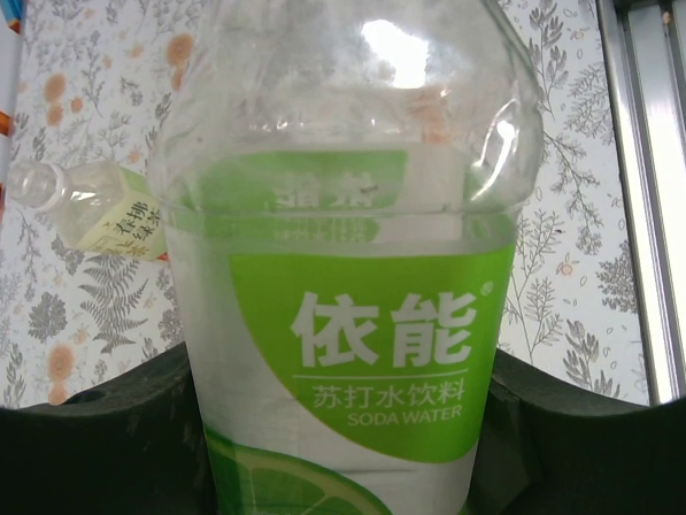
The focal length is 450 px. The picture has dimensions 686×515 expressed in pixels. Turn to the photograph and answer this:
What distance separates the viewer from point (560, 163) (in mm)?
363

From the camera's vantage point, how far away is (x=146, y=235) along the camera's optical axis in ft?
1.057

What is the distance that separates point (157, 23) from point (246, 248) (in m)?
0.599

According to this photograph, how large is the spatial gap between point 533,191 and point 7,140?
0.691 m

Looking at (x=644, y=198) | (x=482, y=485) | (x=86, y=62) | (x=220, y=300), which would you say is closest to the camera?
(x=220, y=300)

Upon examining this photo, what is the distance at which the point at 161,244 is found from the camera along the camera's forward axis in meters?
0.340

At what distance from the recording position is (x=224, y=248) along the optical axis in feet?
0.202

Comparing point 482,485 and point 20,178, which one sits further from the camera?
point 20,178

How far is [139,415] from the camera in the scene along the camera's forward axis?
0.065 metres

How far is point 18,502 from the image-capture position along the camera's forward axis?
4.3cm

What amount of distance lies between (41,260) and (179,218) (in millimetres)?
591

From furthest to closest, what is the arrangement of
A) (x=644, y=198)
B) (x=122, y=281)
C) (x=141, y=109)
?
(x=141, y=109), (x=122, y=281), (x=644, y=198)

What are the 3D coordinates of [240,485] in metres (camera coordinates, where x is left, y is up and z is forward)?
(0.019, -0.041, 0.081)

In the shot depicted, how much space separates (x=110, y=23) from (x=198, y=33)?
0.148 metres

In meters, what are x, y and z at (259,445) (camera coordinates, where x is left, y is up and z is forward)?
(0.014, -0.031, 0.075)

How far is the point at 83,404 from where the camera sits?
69 mm

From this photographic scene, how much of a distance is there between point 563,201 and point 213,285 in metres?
0.355

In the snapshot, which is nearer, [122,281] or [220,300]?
[220,300]

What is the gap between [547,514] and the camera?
65mm

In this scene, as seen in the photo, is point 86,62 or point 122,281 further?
point 86,62

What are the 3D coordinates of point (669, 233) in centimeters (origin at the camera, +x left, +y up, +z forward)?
(-24.0, 1.7, 33.1)

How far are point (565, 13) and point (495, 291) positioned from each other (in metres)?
0.414

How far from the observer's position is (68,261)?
0.529 metres
